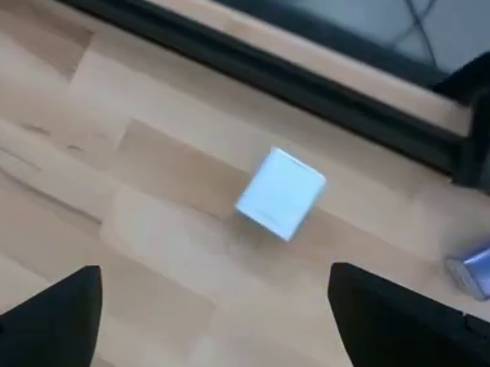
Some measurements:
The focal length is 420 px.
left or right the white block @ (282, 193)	right
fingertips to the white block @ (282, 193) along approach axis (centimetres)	13.7
